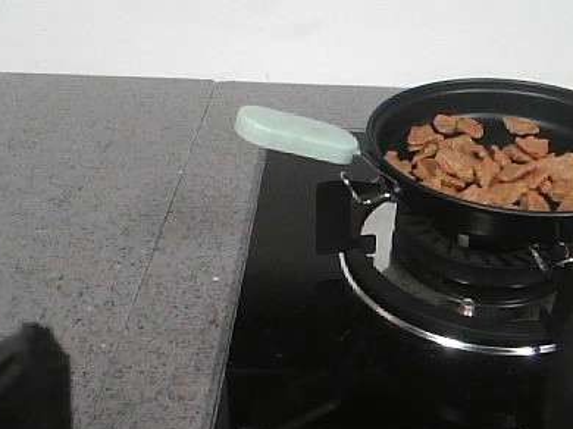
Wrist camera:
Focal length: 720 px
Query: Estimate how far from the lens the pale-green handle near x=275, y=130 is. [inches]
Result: ~13.6 inches.
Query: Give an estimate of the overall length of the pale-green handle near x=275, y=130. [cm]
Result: ~6.2 centimetres.
